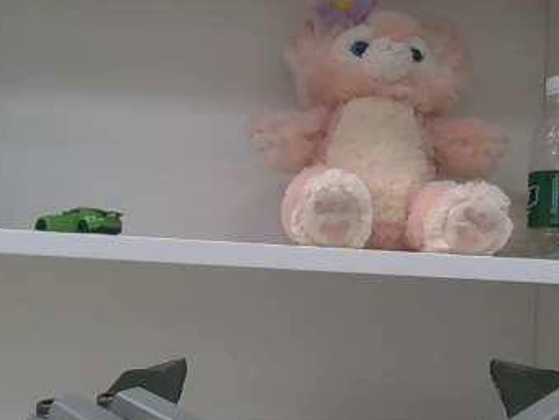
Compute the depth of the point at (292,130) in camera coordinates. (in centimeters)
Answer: 60cm
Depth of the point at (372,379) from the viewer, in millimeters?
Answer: 712mm
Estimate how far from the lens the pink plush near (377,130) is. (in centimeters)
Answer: 60cm
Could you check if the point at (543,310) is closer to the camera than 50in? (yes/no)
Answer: yes
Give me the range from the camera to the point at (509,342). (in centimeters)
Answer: 72cm
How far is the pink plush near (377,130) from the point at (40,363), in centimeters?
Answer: 44cm
